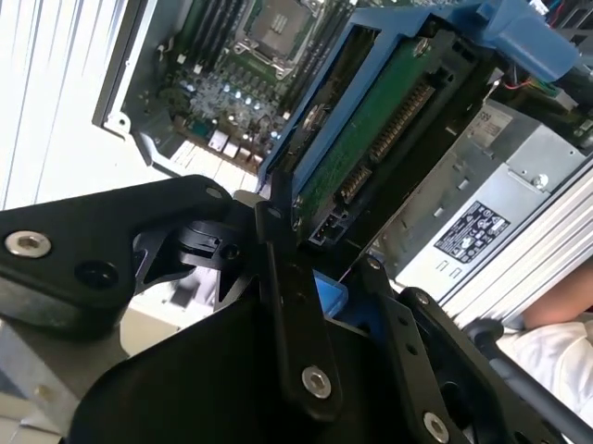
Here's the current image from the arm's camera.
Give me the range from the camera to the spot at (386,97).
About 12.0 centimeters
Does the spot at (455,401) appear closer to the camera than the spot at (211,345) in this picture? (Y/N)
N
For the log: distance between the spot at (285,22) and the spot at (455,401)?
About 42.1 centimeters
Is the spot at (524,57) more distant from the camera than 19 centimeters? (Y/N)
N
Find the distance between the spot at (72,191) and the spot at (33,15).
About 23.3 centimeters
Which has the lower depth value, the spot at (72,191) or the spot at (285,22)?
The spot at (285,22)
